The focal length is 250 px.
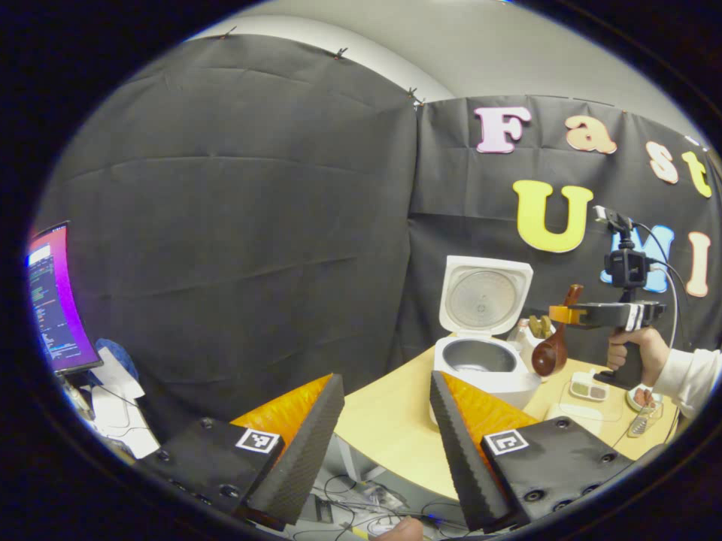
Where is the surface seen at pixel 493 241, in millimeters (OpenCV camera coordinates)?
(612, -157, 983)

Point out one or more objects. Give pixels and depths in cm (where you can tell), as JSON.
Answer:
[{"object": "monitor", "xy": [52, 300]}, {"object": "white rice cooker", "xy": [480, 364], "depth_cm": 63.4}, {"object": "dark wooden spoon", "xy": [551, 352]}]

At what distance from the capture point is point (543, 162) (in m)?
0.750

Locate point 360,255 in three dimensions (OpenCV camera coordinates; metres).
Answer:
(-0.003, -0.079, 1.078)

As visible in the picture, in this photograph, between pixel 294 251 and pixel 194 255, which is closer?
pixel 194 255

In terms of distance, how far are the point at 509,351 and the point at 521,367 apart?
0.090m

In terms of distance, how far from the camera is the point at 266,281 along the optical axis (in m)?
0.785

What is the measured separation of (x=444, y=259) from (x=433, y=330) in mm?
458

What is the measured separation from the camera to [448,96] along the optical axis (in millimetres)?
1112

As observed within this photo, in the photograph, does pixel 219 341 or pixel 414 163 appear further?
pixel 414 163

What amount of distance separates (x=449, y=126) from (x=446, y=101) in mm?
247

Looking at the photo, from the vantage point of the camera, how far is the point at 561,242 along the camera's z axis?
746 mm

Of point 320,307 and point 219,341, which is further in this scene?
point 320,307

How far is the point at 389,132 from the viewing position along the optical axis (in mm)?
1039

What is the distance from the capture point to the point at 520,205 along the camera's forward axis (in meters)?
0.864

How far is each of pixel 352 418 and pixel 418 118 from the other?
1.724 m

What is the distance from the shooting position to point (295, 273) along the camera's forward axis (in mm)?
866

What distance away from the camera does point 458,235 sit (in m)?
1.106
